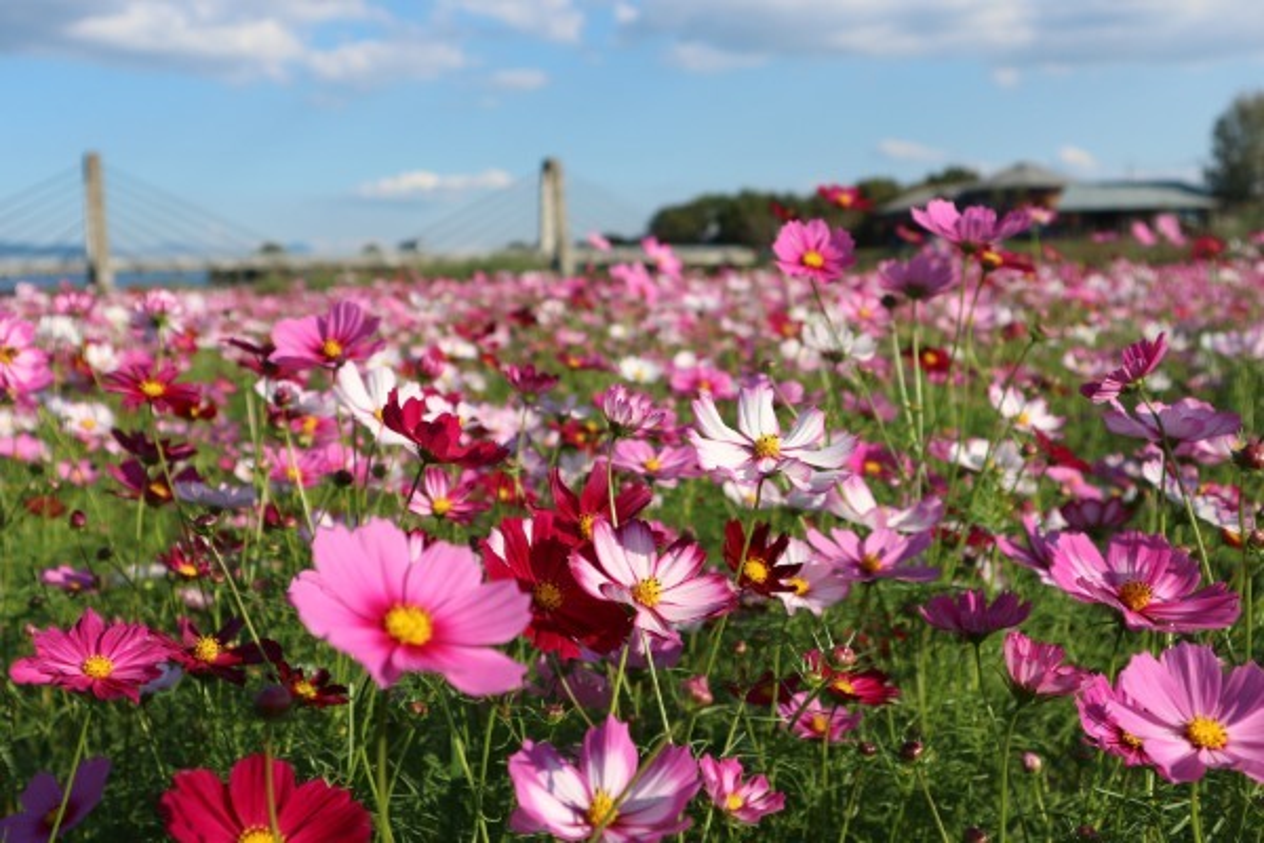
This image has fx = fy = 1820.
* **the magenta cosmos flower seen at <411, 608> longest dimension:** 8.2cm
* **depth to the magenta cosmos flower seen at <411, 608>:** 62.3cm
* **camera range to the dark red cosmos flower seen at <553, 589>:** 64.8cm
